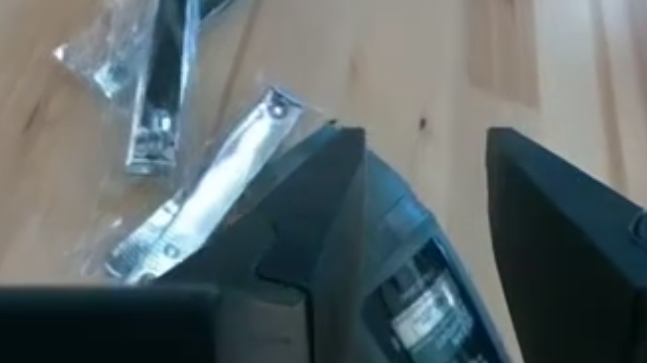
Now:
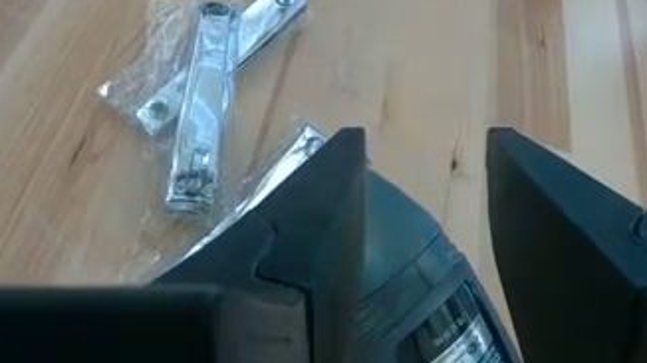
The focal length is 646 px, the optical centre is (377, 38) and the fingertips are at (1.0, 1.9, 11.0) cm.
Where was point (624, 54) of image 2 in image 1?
[592, 10]
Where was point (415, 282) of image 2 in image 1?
[383, 239]
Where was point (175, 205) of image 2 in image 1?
[136, 168]
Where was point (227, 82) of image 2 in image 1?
[188, 43]
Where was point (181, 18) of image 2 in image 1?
out of view
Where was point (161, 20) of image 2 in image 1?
out of view
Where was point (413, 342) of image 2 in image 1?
[380, 297]
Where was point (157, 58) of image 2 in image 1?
[115, 21]
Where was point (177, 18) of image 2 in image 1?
out of view
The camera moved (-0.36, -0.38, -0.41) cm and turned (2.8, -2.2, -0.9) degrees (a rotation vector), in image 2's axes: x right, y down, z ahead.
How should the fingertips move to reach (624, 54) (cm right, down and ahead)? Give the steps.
In image 1: (592, 10)
Lens distortion: small
Corrected for the turn = (592, 10) rotated by (-2.8, 2.2, 0.9) degrees = (620, 45)
Parallax in y = 45 - 54 = -9 px, too small to triangulate
Estimated depth ≈ 33.9 cm
Right of the camera = (x - centre x) × depth / focal length = (624 - 377) × 33.9 / 646 = 13.0 cm
Down from the camera = (y - centre y) × depth / focal length = (54 - 38) × 33.9 / 646 = 0.8 cm
From the fingertips = (right, down, depth) - fingertips = (13.0, 0.8, 33.9) - (1.0, 1.9, 11.0) = (12.0, -1.1, 22.9) cm
Between the fingers? no
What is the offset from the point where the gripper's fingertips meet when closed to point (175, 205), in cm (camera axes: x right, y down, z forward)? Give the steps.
In image 1: (136, 168)
Lens distortion: small
Corrected for the turn = (136, 168) rotated by (-2.8, 2.2, 0.9) degrees = (159, 196)
Parallax in x = 159 - 175 = -16 px
Pixels from centre = 159 - 377 = -218 px
Depth = (focal length × move right - pixels from centre × move ahead) / parallax = (646 × (-0.36) - (-218) × (-0.41)) / (-16) = (-232.56 - 89.38) / (-16) = -321.94 / (-16) = 20.1 cm
Right of the camera = (x - centre x) × depth / focal length = (175 - 377) × 20.1 / 646 = -6.3 cm
Down from the camera = (y - centre y) × depth / focal length = (205 - 38) × 20.1 / 646 = 5.2 cm
From the fingertips = (right, down, depth) - fingertips = (-6.3, 5.2, 20.1) - (1.0, 1.9, 11.0) = (-7.3, 3.3, 9.1) cm
Between the fingers? no
